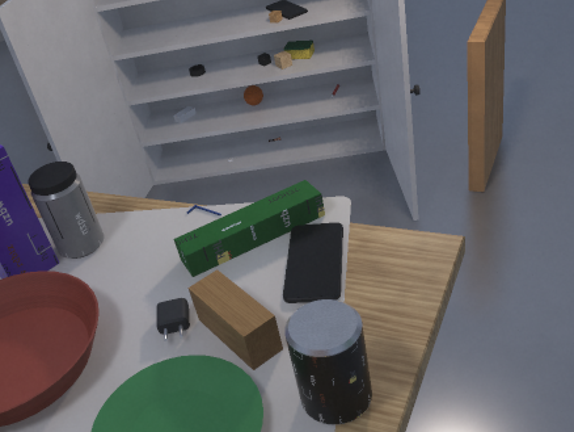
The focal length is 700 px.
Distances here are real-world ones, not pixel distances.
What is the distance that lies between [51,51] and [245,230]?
1180mm

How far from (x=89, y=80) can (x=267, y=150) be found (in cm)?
67.8

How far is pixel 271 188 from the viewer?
2.27 meters

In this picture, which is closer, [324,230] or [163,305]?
[163,305]

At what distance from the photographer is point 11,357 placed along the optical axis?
84.8 centimetres

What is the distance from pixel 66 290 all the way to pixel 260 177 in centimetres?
146.9

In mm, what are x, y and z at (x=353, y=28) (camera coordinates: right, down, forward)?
(215, -611, 2306)

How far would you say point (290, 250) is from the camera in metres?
0.92

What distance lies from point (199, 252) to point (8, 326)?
269 millimetres

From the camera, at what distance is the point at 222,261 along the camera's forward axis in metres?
0.93

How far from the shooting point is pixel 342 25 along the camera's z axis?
2300mm

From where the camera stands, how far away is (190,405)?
2.439ft

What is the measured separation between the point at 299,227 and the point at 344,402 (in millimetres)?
326

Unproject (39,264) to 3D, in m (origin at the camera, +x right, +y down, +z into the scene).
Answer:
(-0.349, 0.069, 0.971)

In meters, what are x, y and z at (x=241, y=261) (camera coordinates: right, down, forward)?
(-0.060, 0.061, 0.929)

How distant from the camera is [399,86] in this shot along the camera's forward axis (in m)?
1.84

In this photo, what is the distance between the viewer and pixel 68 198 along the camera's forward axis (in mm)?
938

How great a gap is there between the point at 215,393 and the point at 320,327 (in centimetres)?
16.6

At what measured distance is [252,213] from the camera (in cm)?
94.7
